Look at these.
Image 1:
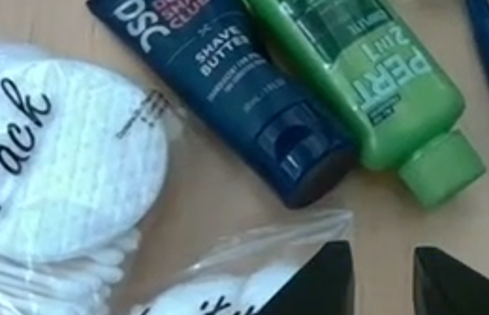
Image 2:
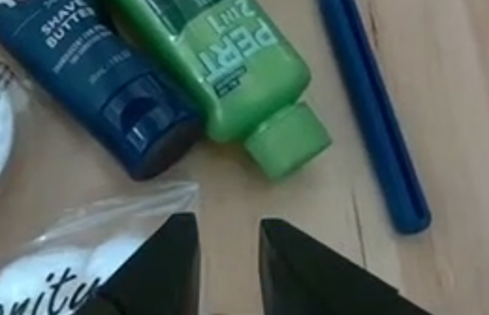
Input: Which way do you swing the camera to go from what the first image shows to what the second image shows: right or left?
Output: right
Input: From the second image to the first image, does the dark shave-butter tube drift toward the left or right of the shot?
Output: right
